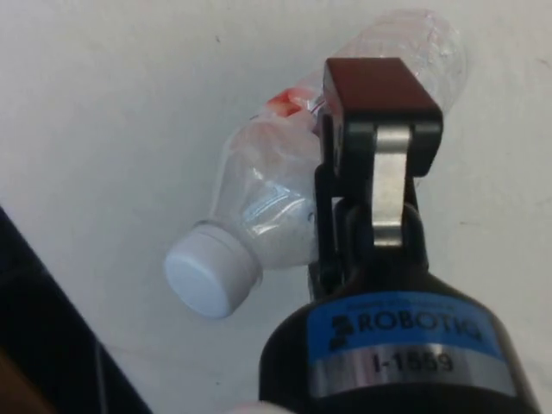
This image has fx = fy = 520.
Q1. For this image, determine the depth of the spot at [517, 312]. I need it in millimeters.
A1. It's 563 millimeters away.

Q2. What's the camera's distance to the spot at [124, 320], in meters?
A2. It's 0.643 meters away.

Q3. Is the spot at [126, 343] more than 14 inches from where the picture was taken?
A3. yes

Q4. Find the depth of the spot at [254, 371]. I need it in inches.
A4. Looks like 26.4 inches.

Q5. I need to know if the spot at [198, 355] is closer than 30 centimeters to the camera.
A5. no

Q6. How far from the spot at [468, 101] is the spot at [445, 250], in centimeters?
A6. 15.8 centimeters or so.

